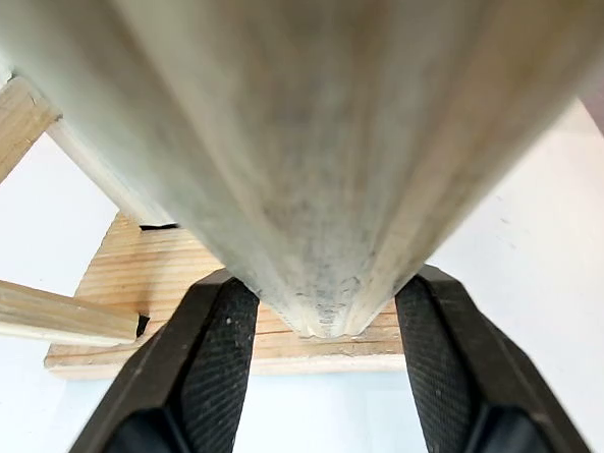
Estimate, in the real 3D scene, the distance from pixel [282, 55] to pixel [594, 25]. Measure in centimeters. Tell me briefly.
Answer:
It comes to 3.3 cm.
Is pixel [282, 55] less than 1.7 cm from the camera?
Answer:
no
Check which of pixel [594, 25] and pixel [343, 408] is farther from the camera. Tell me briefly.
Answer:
Probably pixel [343, 408].
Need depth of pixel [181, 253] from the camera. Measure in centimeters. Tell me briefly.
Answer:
Estimated at 21.6 cm.
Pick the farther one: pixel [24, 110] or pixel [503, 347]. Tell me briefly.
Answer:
I think pixel [24, 110].
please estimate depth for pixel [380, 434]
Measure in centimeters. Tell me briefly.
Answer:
About 15.7 cm from the camera.
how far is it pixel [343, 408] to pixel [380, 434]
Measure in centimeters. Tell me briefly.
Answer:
2.3 cm or so.
